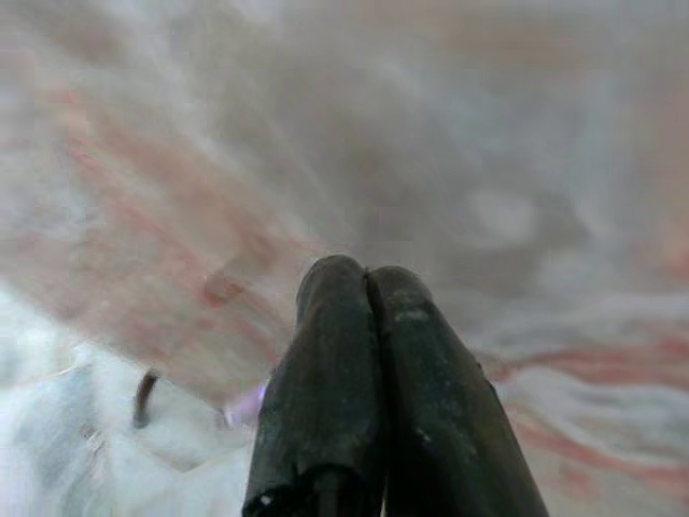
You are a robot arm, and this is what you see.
Q1. Find the distance between point (580, 416) and point (23, 453). Measure in mm.
A1. 868

Q2. Point (580, 17) is it farther from camera than point (70, 59)? (Y/N)
A2. N

Q3. Depth of point (137, 278) from the viewer in mm?
A3. 343

Q4. Estimate the distance from the camera to point (23, 453). Measure in mm.
A4. 719

